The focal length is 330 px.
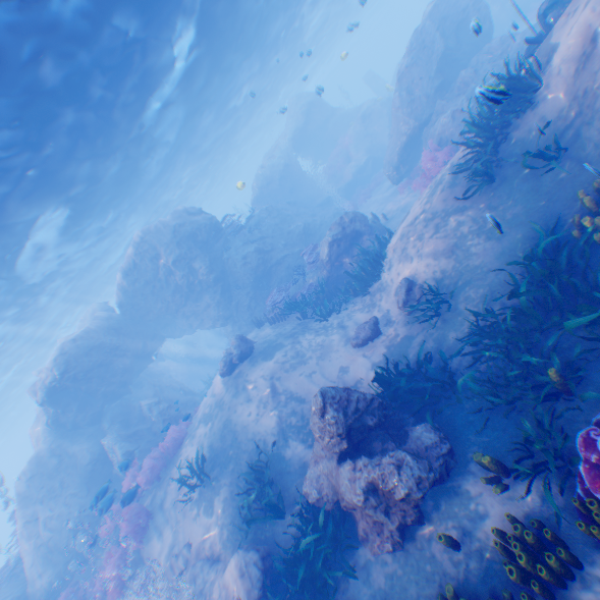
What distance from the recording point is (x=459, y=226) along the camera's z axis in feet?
30.0

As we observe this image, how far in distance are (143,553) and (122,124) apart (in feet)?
56.8

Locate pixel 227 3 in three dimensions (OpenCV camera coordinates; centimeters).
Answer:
(-330, -1361, 1524)

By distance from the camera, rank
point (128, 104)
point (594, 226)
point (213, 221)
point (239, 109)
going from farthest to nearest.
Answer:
point (239, 109)
point (213, 221)
point (128, 104)
point (594, 226)

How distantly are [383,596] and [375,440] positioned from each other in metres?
2.54

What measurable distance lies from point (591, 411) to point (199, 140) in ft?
93.2

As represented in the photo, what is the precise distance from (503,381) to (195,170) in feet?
106

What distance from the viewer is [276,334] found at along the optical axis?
14833mm

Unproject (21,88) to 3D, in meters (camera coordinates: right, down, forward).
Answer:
(-7.80, -5.95, 9.42)

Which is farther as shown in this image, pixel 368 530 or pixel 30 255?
pixel 30 255

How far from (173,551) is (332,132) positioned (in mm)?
33893

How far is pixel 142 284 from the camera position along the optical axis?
19171 mm

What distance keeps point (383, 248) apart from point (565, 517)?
10913mm

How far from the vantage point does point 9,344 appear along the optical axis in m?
23.4

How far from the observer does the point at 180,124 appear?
20795 mm

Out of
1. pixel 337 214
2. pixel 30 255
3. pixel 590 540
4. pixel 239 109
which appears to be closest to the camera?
pixel 590 540

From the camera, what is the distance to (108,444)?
15070mm

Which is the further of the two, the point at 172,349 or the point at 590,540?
the point at 172,349

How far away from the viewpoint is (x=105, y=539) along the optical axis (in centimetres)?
1279

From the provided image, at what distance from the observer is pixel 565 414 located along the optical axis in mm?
5159

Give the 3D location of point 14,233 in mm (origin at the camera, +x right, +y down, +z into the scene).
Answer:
(-12138, -2818, 14208)

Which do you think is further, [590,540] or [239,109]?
[239,109]

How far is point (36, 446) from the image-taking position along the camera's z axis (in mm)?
17037
